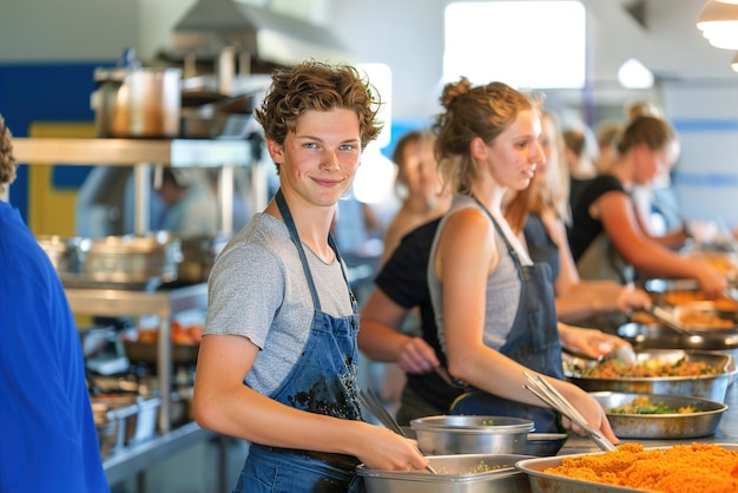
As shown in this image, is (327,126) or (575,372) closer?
(327,126)

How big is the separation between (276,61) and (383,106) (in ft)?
17.9

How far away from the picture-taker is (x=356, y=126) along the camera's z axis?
1.98m

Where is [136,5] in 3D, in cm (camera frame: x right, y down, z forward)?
(-144, -150, 743)

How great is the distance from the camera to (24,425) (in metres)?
2.36

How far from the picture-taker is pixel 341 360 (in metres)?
2.03

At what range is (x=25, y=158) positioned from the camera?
4340 millimetres

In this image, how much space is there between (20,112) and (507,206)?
5177mm

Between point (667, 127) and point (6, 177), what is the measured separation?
3.78m

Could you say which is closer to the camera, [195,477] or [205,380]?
[205,380]

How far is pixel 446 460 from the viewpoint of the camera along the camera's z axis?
1.94 meters

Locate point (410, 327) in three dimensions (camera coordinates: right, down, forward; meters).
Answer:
(0.23, 0.45, 6.64)

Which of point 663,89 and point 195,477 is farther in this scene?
point 663,89

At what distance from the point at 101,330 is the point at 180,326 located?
0.48 m

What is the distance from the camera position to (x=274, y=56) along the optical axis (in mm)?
7598

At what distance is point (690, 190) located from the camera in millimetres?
11195

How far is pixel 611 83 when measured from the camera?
1110 cm

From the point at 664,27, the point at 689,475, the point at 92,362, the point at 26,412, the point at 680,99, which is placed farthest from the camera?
the point at 680,99

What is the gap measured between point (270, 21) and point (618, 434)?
5.90 metres

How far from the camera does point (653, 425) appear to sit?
2.29 metres

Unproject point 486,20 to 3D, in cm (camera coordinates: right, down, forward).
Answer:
(117, -226, 1198)

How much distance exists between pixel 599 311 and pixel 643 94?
759 cm

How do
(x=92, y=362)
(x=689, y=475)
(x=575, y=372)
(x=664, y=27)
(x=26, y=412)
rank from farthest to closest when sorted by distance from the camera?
1. (x=664, y=27)
2. (x=92, y=362)
3. (x=575, y=372)
4. (x=26, y=412)
5. (x=689, y=475)
